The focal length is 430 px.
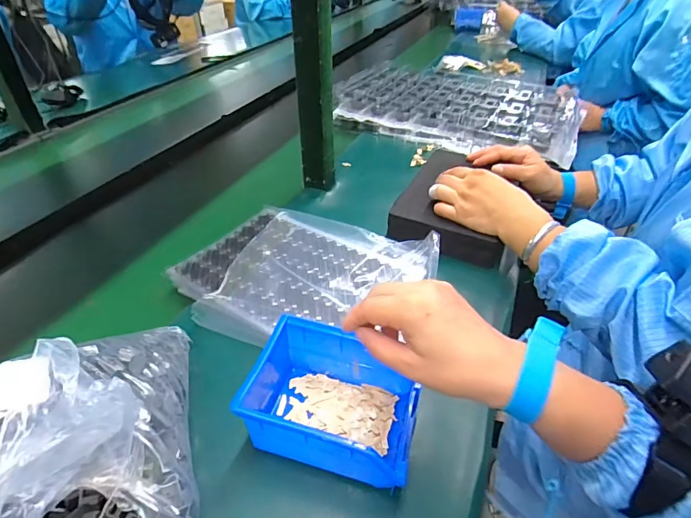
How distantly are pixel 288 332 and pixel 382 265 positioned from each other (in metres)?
0.188

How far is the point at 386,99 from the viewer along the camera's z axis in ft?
3.170

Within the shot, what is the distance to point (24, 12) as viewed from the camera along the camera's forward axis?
1.415 metres

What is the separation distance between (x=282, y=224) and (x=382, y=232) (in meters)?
0.148

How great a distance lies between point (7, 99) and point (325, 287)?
88.1 centimetres

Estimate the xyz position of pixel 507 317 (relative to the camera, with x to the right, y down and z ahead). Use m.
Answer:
(0.192, 0.069, 0.507)

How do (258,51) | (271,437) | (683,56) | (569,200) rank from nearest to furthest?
1. (271,437)
2. (569,200)
3. (683,56)
4. (258,51)

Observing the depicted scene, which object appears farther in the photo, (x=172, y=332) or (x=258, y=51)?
(x=258, y=51)

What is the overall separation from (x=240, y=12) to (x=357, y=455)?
2486mm

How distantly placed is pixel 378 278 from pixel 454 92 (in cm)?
69.0

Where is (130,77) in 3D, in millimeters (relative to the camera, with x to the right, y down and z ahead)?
(-773, -655, 1540)

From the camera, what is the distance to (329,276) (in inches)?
20.91

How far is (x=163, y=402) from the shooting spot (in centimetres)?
33.3

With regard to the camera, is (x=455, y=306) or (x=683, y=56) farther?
(x=683, y=56)

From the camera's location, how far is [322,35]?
570 millimetres

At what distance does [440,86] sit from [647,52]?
439mm

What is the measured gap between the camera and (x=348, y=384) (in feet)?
1.374

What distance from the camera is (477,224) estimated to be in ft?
1.836

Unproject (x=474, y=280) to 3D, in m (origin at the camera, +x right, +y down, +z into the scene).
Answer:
(0.173, 0.029, 0.574)

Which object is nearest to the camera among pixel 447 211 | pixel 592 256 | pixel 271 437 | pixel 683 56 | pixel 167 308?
pixel 271 437

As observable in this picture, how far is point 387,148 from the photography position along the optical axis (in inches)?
36.25

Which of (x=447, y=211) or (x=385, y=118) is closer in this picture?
(x=447, y=211)

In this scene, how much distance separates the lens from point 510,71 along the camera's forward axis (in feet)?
4.393
